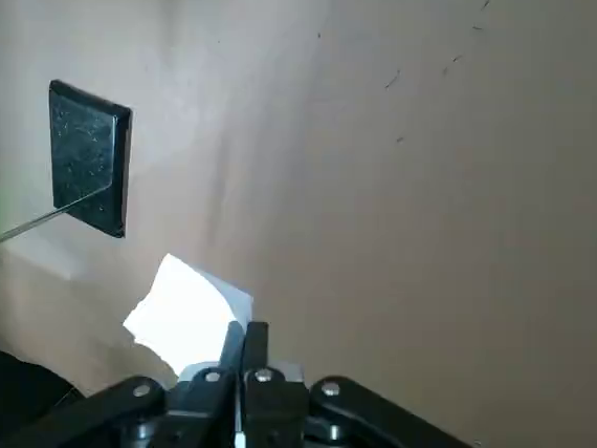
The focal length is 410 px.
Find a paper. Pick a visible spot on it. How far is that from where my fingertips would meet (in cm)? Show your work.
Where the fingertips would meet: at (250, 340), depth ~ 15.6 cm
Paper: at (189, 308), depth ~ 17.3 cm
Forward = object depth - fingertip depth = 17.3 - 15.6 = 1.7 cm
Right of the fingertips ~ -2.7 cm
Down from the fingertips ~ -0.7 cm
Straight-line distance = sqrt(forward**2 + right**2 + down**2) = sqrt(1.7**2 + (-2.7)**2 + (-0.7)**2) = 3.3 cm
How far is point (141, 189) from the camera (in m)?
0.578
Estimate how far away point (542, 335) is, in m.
0.428
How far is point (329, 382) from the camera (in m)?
0.104
